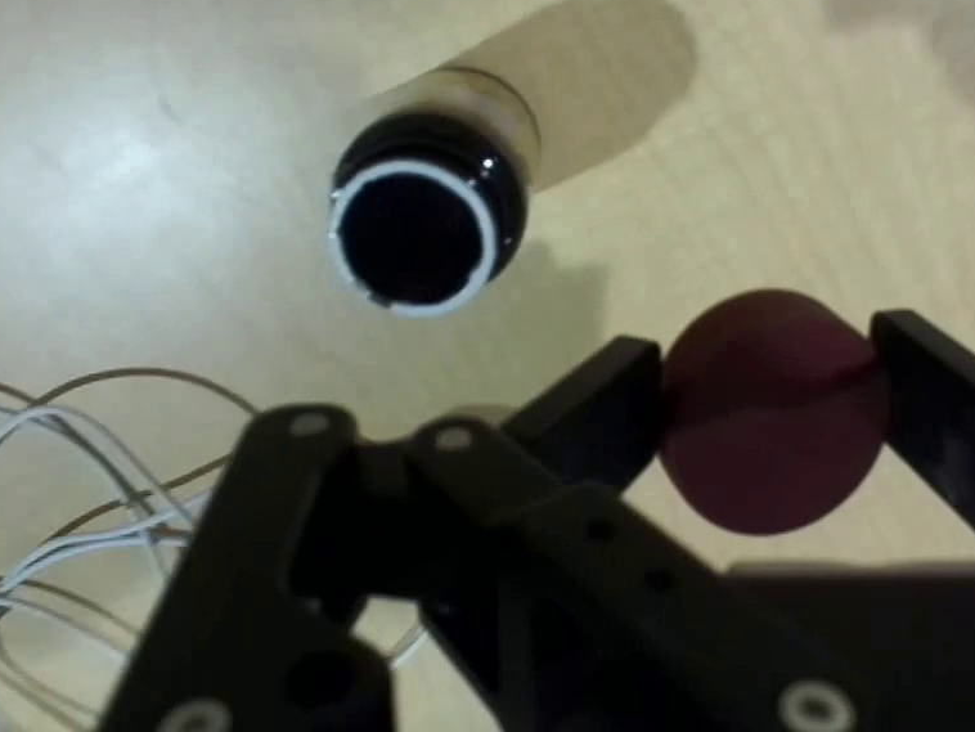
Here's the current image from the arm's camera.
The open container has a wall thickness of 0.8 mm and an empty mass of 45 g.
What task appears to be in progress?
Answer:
Possibly placing or removing a container's lid.
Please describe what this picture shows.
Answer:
A black robotic gripper holds a dark red disc above a pale wood-grain surface, near an open dark container with a white rim and some loose cables.
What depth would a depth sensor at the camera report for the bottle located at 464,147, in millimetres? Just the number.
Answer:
213
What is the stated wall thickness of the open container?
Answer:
The stated wall thickness of the open container is 0.8 mm.
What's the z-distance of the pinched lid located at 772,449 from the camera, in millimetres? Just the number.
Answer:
159
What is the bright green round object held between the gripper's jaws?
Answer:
The round object is dark red, not green.
